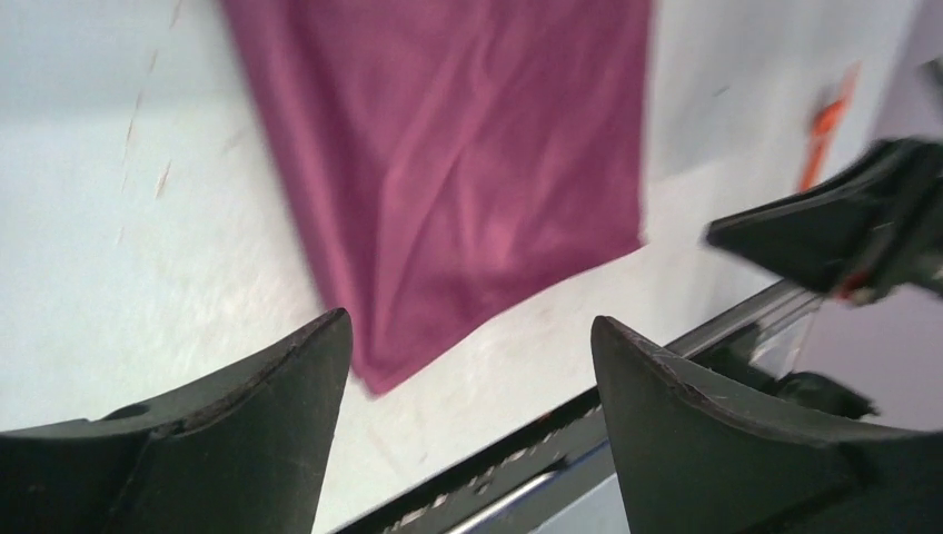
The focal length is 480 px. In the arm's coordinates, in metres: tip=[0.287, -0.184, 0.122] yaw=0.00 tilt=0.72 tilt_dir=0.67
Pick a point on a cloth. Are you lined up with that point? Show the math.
Cloth: at (449, 110)
Spot straight below the gripper: (340, 223)
Gap right in the image ≈ 0.065 m
Gap up in the image ≈ 0.047 m
Image right, in the arm's axes = (cos(yaw), sin(yaw)) = (cos(0.00), sin(0.00)) = (1.000, 0.000)
Image up, in the arm's axes = (-sin(yaw), cos(yaw)) = (0.000, 1.000)
Move = gap right × image right + gap up × image up = 0.065 × (1.000, 0.000) + 0.047 × (0.000, 1.000) = (0.065, 0.047) m
Target = tip + move = (0.287, -0.184) + (0.065, 0.047) = (0.352, -0.137) m
Length of the move = √(0.065² + 0.047²) = 0.080 m
Lined up (within 0.02 m)? 0.080 ≥ 0.02, so no
